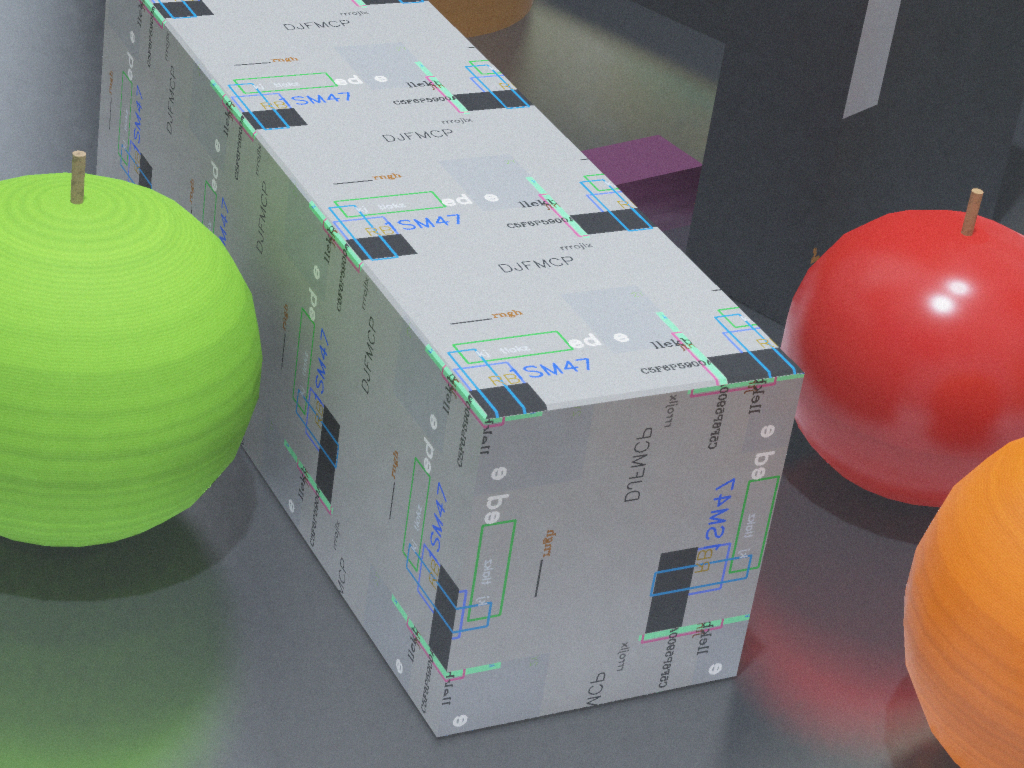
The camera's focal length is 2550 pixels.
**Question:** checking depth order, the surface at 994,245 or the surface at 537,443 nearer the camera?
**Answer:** the surface at 537,443

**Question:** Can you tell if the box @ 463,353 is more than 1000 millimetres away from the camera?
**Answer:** no

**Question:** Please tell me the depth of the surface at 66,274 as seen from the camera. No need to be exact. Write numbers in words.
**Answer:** four hundred seventy-one millimetres

